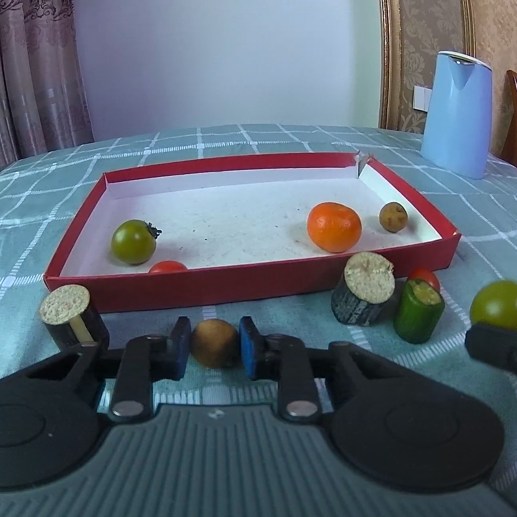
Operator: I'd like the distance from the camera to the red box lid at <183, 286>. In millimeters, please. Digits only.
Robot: 174
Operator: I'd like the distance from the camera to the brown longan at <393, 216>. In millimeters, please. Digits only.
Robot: 231
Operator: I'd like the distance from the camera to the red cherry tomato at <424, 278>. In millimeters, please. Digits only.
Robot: 161
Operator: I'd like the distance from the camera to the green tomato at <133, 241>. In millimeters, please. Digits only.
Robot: 210
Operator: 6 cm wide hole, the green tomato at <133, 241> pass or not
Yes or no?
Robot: yes
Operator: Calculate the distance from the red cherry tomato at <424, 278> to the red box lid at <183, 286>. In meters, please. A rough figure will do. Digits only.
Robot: 0.16
